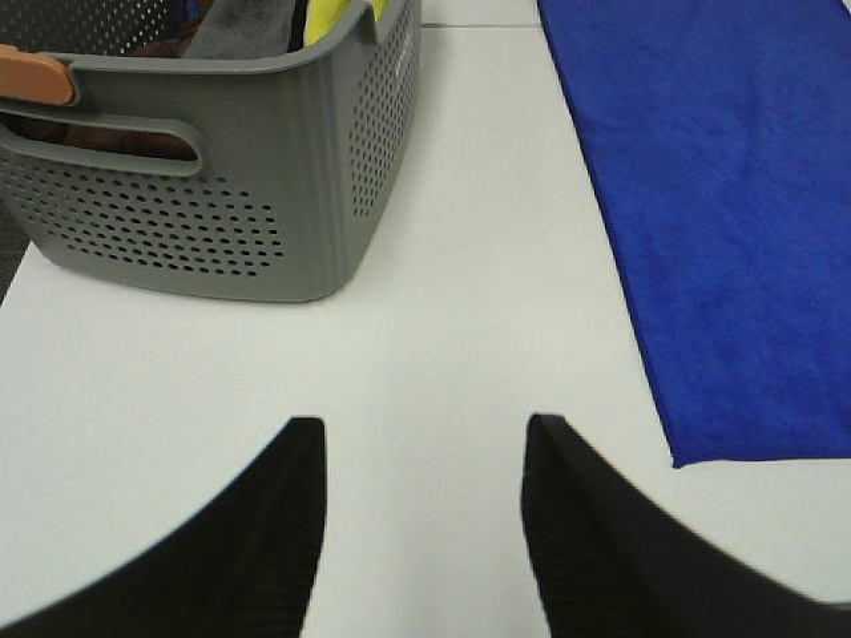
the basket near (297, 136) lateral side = Left
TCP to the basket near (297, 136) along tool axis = 24.2 cm
